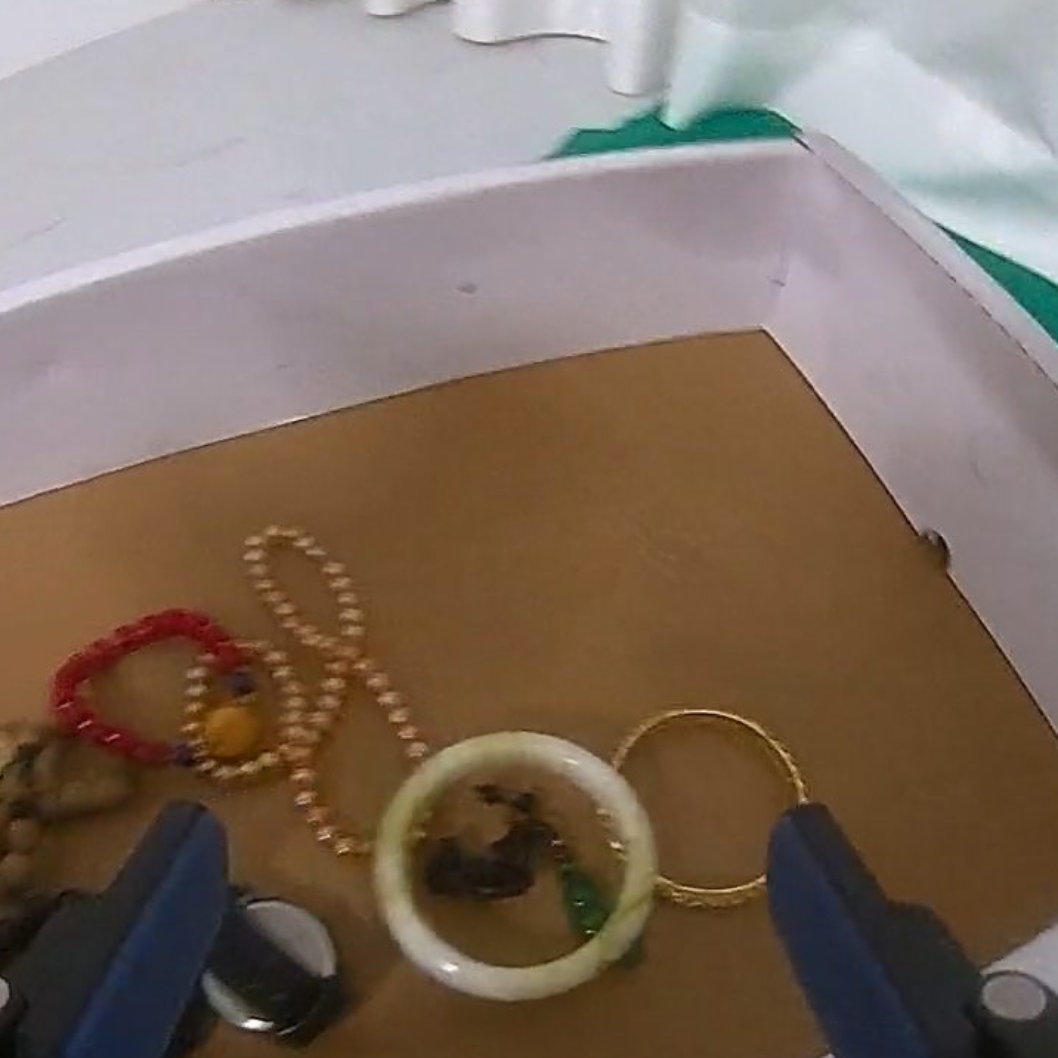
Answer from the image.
**In this picture, how far from the camera is the jewelry at pixel <494, 754>, in centimeters? Tell me briefly.**
27 cm.

**How wide do my fingers need to spread to hold the jewelry at pixel <494, 754>, in centimeters? Tell me briefly.**
Maybe 8 cm.

